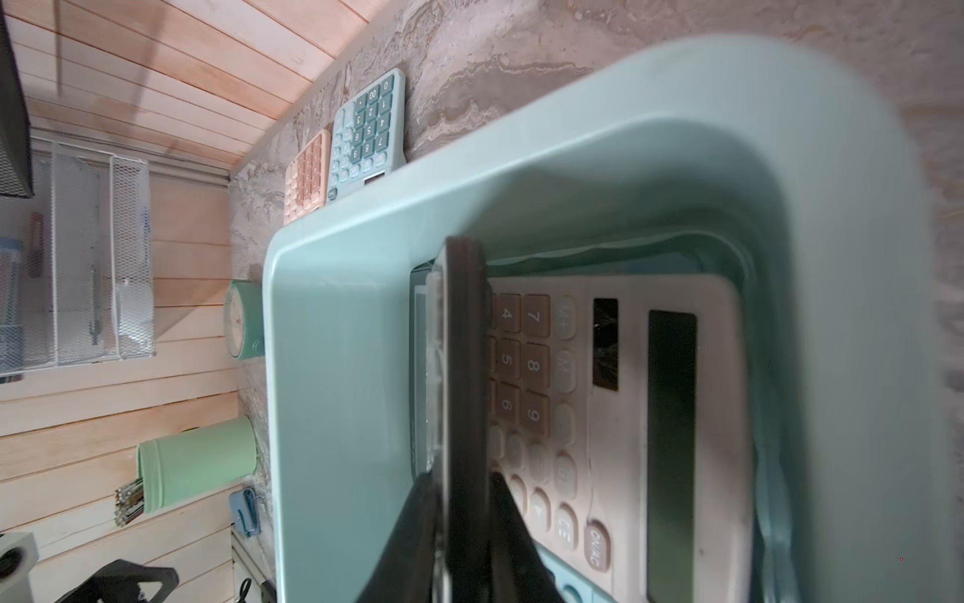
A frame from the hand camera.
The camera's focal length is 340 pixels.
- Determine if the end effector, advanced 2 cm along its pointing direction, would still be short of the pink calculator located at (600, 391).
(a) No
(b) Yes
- b
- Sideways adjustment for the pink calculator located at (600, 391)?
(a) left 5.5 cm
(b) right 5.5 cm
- b
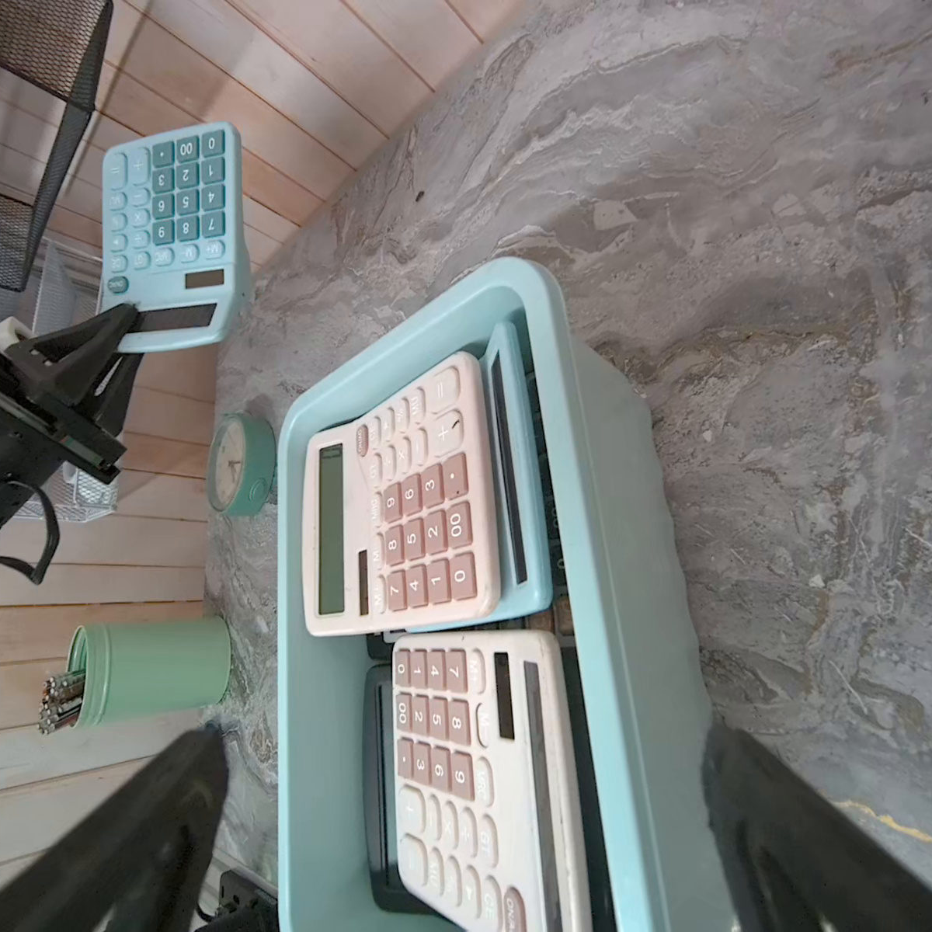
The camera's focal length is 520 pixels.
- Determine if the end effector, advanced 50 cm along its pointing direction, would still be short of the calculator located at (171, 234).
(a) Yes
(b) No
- b
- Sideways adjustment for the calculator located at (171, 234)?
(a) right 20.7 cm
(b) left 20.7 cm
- b
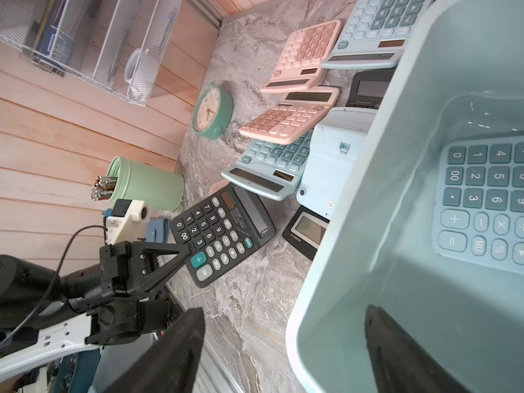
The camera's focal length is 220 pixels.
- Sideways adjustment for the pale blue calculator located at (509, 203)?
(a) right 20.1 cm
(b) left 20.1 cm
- a
